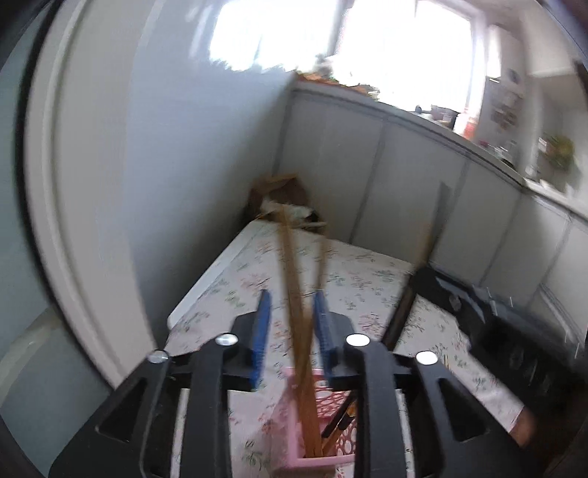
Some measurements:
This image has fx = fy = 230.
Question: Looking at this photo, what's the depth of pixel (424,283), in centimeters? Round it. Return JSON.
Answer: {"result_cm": 11}

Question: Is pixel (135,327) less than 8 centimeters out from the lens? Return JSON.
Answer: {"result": false}

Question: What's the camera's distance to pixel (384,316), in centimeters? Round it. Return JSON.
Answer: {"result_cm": 37}

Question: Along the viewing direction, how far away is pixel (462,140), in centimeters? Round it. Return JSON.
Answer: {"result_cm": 71}

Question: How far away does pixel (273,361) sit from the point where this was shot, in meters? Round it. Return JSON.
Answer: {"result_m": 0.25}

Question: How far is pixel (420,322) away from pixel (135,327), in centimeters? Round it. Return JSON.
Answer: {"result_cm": 45}

